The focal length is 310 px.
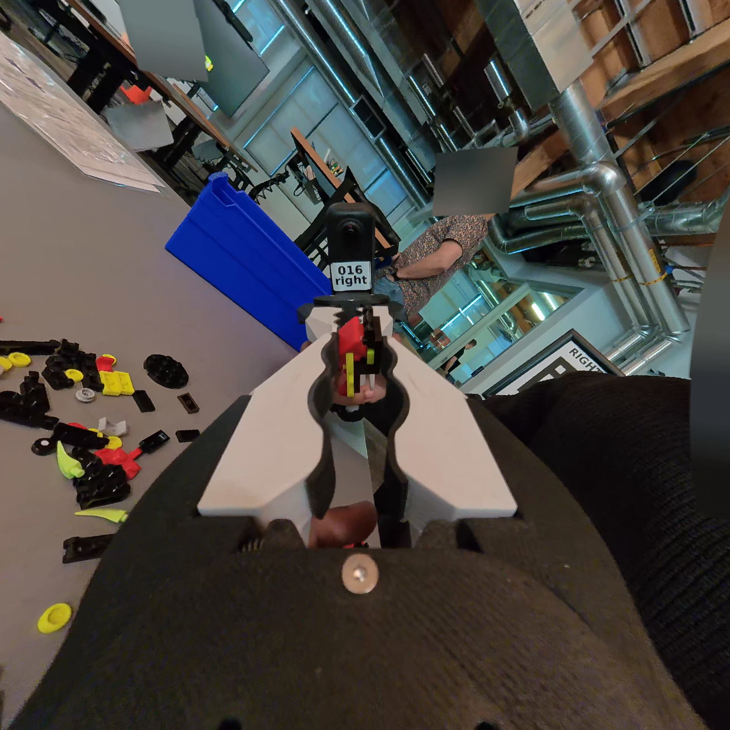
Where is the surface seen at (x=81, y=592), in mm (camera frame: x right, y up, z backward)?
(-108, -87, -117)

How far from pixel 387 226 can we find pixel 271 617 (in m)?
1.791

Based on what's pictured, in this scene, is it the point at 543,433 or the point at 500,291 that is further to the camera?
the point at 500,291

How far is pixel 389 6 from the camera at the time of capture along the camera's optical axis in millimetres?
3562

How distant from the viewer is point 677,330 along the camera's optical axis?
8.085 ft

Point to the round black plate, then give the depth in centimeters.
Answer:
(165, 371), 23.0 centimeters

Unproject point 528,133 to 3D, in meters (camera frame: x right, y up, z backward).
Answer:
(1.322, 1.873, -2.479)

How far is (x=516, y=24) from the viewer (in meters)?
1.923

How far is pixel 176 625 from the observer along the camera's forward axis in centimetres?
4.4

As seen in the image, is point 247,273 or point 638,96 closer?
point 247,273

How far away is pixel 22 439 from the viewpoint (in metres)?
0.135

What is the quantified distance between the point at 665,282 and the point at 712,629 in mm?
3102

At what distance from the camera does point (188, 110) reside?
2.547 m

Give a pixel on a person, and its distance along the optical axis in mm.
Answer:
(434, 253), 1595 mm

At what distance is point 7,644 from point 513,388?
0.972m

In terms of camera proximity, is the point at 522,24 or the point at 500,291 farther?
the point at 500,291

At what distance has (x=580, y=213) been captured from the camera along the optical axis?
2408mm

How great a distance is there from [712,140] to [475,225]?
2.210 meters

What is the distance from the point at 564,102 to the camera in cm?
209.9

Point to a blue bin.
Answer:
[245, 256]
